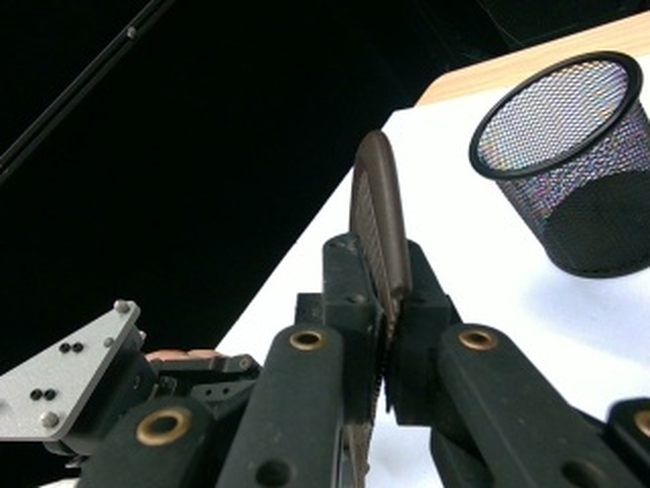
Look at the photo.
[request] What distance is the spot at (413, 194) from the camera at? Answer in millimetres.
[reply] 468 millimetres
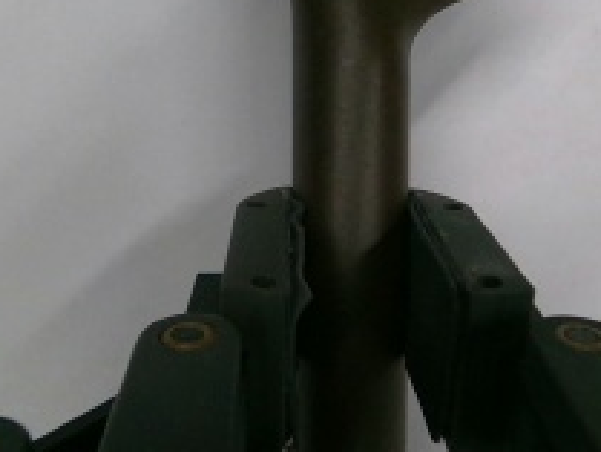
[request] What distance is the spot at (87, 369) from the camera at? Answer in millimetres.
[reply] 119 millimetres
